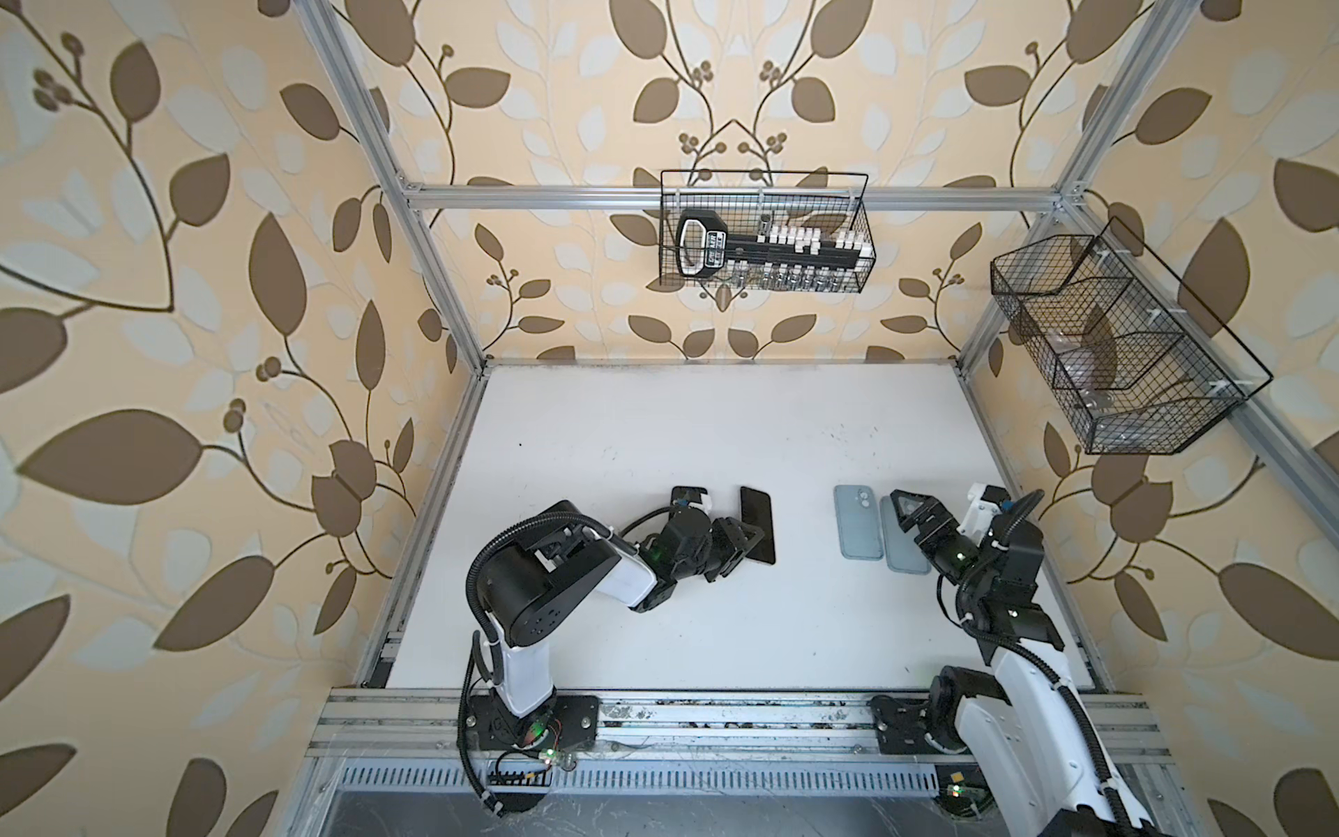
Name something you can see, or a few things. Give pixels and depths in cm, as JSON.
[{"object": "black tool with white bits", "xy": [780, 254], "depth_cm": 84.0}]
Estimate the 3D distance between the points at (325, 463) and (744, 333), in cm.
84.6
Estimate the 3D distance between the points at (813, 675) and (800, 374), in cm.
64.6
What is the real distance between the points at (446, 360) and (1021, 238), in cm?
122.4
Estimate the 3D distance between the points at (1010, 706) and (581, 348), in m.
1.029
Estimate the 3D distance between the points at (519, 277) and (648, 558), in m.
0.671
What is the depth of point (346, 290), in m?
0.818
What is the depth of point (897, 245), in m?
1.021
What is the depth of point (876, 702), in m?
0.767
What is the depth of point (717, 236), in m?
0.833
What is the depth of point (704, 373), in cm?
122.4
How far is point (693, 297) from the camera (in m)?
1.126
